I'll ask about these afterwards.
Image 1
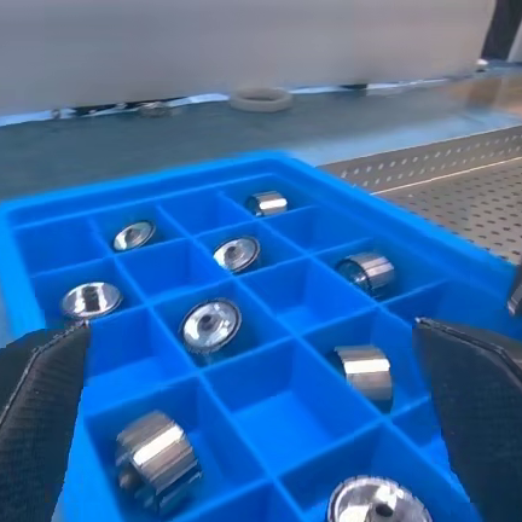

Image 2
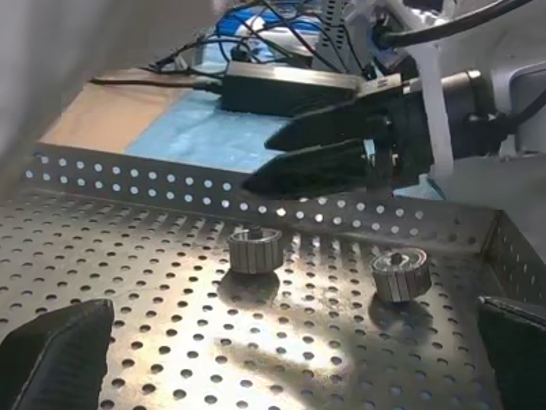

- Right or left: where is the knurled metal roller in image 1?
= left
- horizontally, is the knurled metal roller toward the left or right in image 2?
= right
